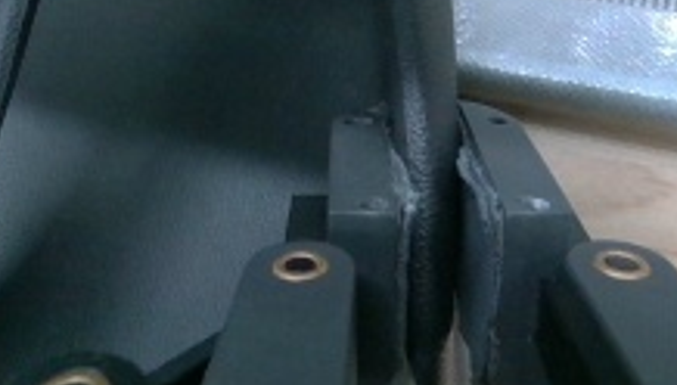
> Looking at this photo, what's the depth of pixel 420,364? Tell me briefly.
Looking through the camera, pixel 420,364 is about 3.3 inches away.
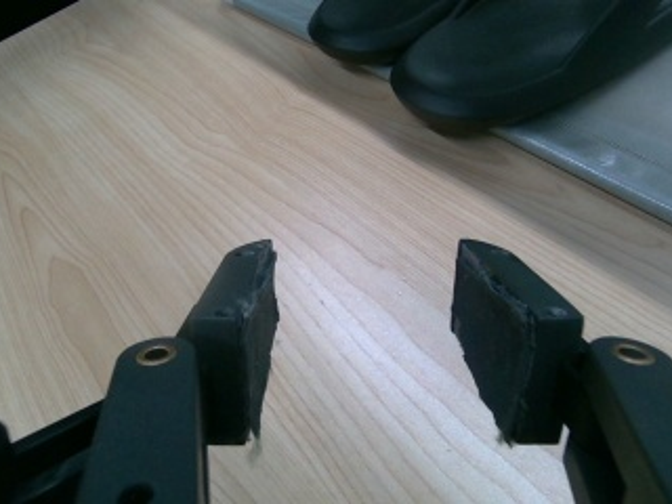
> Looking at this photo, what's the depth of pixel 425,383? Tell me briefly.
Looking through the camera, pixel 425,383 is about 7.5 inches away.
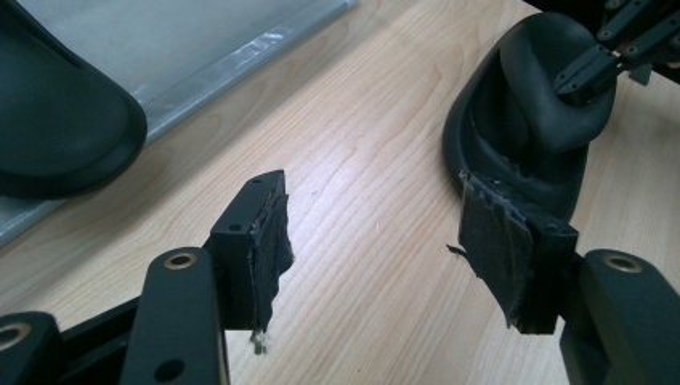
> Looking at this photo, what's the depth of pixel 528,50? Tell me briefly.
Looking through the camera, pixel 528,50 is about 10.3 inches away.
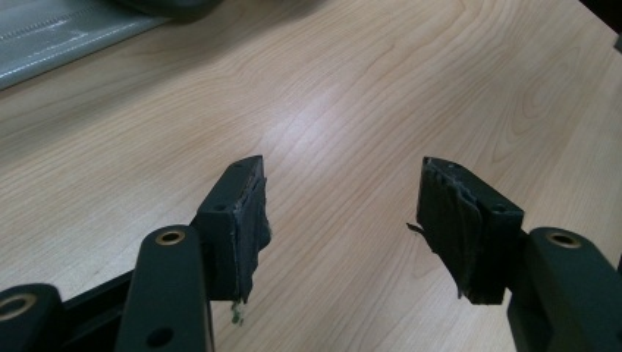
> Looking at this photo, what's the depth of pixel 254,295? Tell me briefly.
Looking through the camera, pixel 254,295 is about 6.6 inches away.
